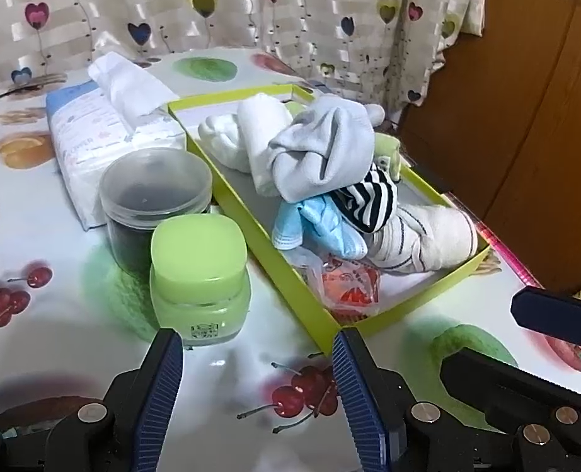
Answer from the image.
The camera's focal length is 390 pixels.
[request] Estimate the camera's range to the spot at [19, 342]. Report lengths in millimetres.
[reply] 185 mm
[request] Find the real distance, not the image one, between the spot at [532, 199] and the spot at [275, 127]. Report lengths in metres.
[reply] 0.881 m
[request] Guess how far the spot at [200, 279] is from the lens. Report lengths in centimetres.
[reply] 17.3 cm
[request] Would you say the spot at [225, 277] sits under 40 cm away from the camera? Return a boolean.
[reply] true
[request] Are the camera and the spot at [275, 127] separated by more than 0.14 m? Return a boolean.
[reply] true
